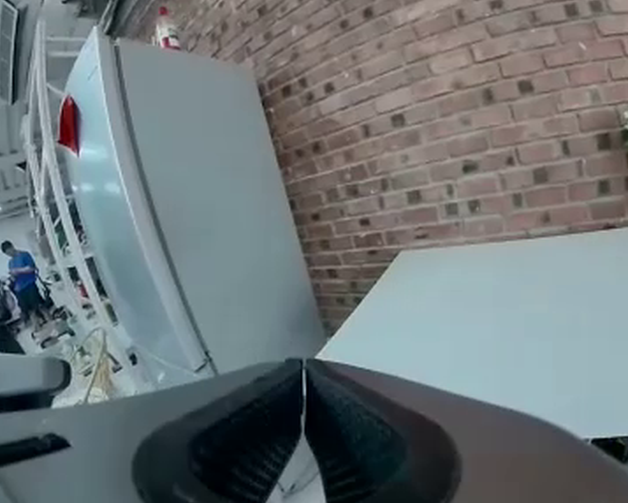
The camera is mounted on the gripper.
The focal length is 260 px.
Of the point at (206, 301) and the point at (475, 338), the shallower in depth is the point at (475, 338).
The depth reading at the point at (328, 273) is 104.5 cm.
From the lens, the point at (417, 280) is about 63.0 cm away.
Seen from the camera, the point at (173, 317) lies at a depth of 53.9 cm.
